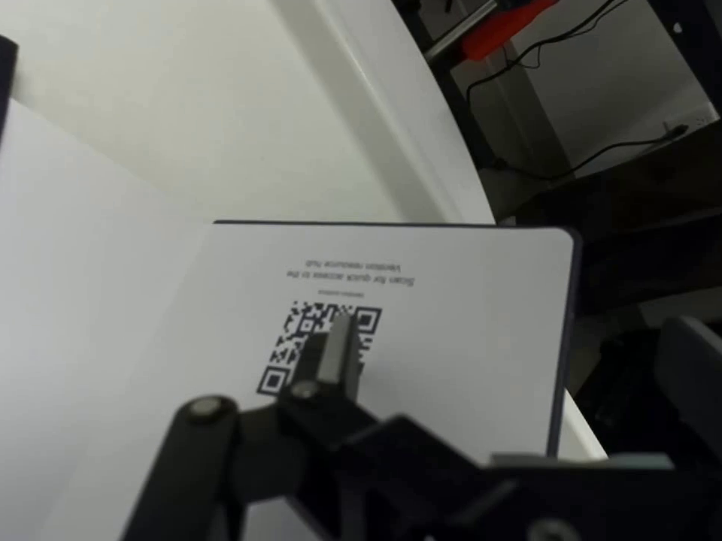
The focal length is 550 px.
The distance from the camera to the point at column 265, row 194 exceeds that to the point at column 128, row 416 by 7.4 centimetres.
The distance from the camera to the point at column 378, row 60 exceeds that to the point at column 53, row 436 by 15.1 centimetres.
The distance from the camera to the point at column 80, row 31 exceeds that to the point at column 11, row 277 by 5.1 centimetres.
The direct distance between the point at column 53, row 436 and the point at column 128, row 416 works out to 2.1 centimetres.
